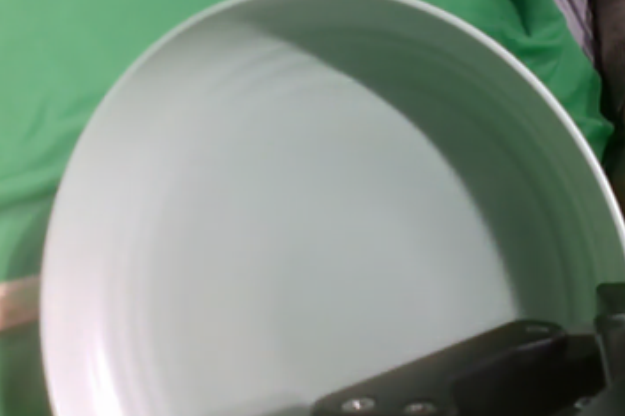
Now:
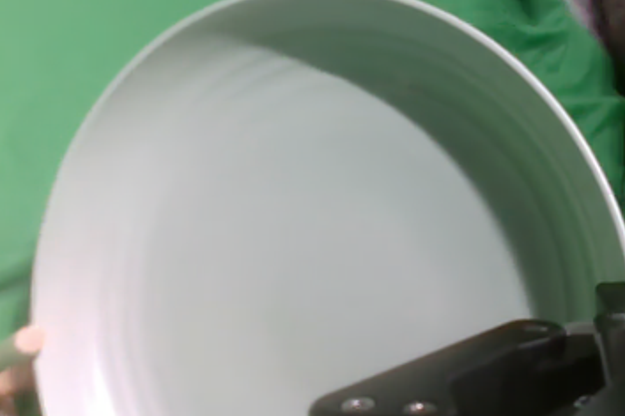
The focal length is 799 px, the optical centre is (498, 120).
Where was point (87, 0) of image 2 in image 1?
out of view
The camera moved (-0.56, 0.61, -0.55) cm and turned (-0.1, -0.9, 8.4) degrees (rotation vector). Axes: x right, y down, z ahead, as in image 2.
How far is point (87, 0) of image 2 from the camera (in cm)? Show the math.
Match in image 1: out of view, so can't triangulate
Estimated depth ≈ 42.6 cm
